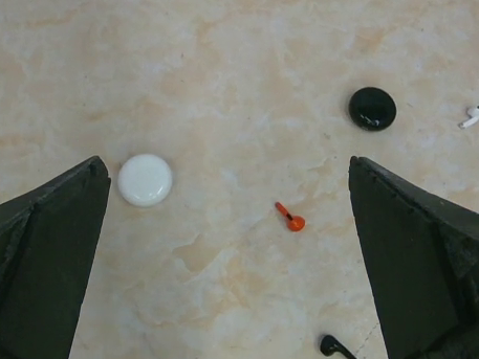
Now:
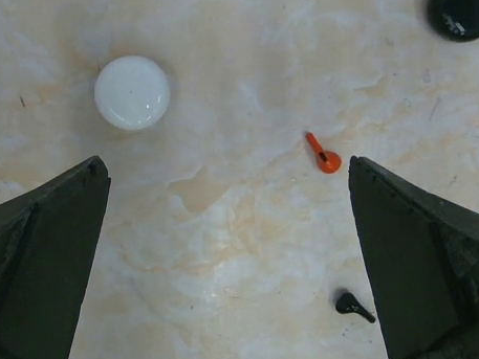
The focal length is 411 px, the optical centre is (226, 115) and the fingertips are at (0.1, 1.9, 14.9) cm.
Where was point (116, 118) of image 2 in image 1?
[134, 197]
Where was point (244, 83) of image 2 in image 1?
[226, 170]
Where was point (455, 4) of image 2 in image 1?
[367, 106]
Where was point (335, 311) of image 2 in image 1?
[321, 353]
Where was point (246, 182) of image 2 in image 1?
[234, 244]
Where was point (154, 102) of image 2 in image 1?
[161, 184]
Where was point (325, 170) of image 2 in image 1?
[294, 229]
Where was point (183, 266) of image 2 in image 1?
[188, 320]
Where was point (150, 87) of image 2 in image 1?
[158, 173]
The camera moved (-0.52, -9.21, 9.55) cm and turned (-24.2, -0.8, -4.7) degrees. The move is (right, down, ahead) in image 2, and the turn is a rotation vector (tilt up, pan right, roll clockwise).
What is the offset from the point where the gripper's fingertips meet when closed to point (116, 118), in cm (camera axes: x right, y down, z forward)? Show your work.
In image 1: (134, 197)
Lens distortion: small
With the camera's turn undone = (134, 197) rotated by (24.2, 0.8, 4.7) degrees = (140, 13)
Parallax in y = 13 - 118 = -105 px
Pixels from centre = 13 - 115 = -102 px
Depth = (focal length · move down - pixels from centre · move ahead) / parallax = (411 · (-9.21) - (-102) · 9.55) / (-105) = (-3785.31 - (-974.1)) / (-105) = -2811.21 / (-105) = 26.8 cm
Right of the camera = (x - centre x) · depth / focal length = (116 - 226) · 26.8 / 411 = -7.2 cm
Down from the camera = (y - centre y) · depth / focal length = (118 - 115) · 26.8 / 411 = 0.2 cm
From the fingertips = (right, down, depth) - fingertips = (-7.2, 0.2, 26.8) - (0.1, 1.9, 14.9) = (-7.3, -1.7, 11.9) cm
Between the fingers? no
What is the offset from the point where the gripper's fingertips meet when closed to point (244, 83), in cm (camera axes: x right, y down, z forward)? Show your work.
In image 1: (226, 170)
Lens distortion: small
With the camera's turn undone = (226, 170) rotated by (24.2, 0.8, 4.7) degrees = (235, -7)
Parallax in y = -7 - 83 = -90 px
Pixels from centre = -7 - 115 = -122 px
Depth = (focal length · move down - pixels from centre · move ahead) / parallax = (411 · (-9.21) - (-122) · 9.55) / (-90) = (-3785.31 - (-1165.1)) / (-90) = -2620.21 / (-90) = 29.1 cm
Right of the camera = (x - centre x) · depth / focal length = (244 - 226) · 29.1 / 411 = 1.3 cm
Down from the camera = (y - centre y) · depth / focal length = (83 - 115) · 29.1 / 411 = -2.3 cm
From the fingertips = (right, down, depth) - fingertips = (1.3, -2.3, 29.1) - (0.1, 1.9, 14.9) = (1.2, -4.2, 14.2) cm
Between the fingers? no
